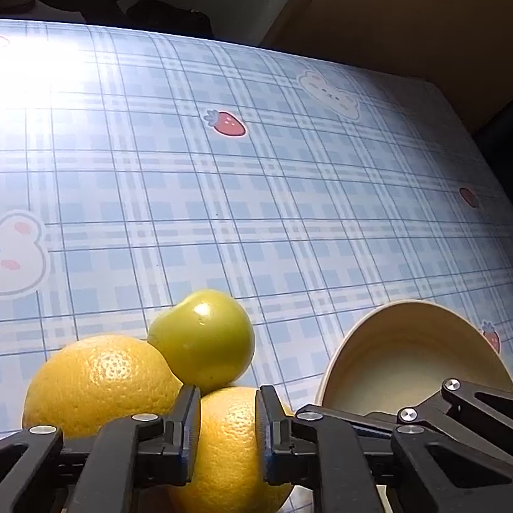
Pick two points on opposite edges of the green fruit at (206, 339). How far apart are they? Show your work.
Physical size ≈ 4.1 cm
Opposite edges: (178, 303), (237, 378)
Size in pixels = sqrt((237 - 178)^2 + (378 - 303)^2) = 95 px
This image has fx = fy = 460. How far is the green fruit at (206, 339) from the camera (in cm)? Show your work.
Depth = focal length * physical size / size in pixels = 460 * 4.1 / 95 = 19.9 cm
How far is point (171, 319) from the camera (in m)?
0.192
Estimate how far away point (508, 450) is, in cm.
15.6
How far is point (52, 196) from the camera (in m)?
0.224
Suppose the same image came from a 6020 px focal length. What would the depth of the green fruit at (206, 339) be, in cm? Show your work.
Depth = focal length * physical size / size in pixels = 6020 * 4.1 / 95 = 259.8 cm
